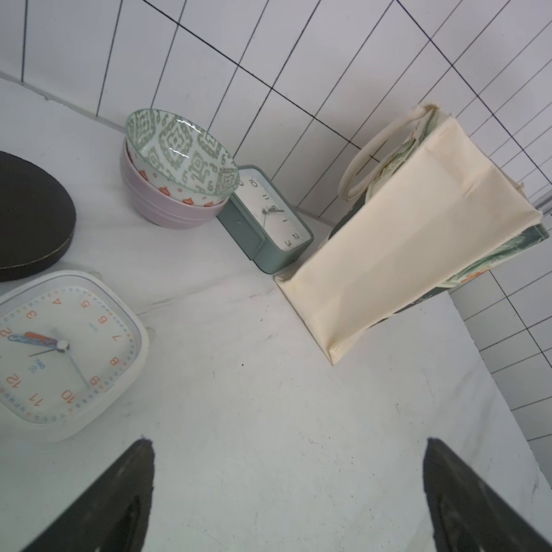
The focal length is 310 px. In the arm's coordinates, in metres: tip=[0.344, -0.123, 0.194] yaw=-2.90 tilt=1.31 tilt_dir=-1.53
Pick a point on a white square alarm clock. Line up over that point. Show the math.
White square alarm clock: pixel (48, 353)
Where the gripper would land: (120, 530)
Offset right in the image ≈ -0.081 m
Offset up in the image ≈ 0.077 m
Image right, in the arm's axes = (cos(yaw), sin(yaw)) = (cos(-2.90), sin(-2.90)) = (-0.971, -0.239)
Image up, in the arm's axes = (-sin(yaw), cos(yaw)) = (0.239, -0.971)
Move = offset right × image right + offset up × image up = -0.081 × (-0.971, -0.239) + 0.077 × (0.239, -0.971) = (0.097, -0.055) m
Goal = tip + move = (0.344, -0.123) + (0.097, -0.055) = (0.441, -0.178) m
Distance to move = √(0.097² + (-0.055)²) = 0.112 m
Already lined up (within 0.02 m)? 0.112 ≥ 0.02, so no
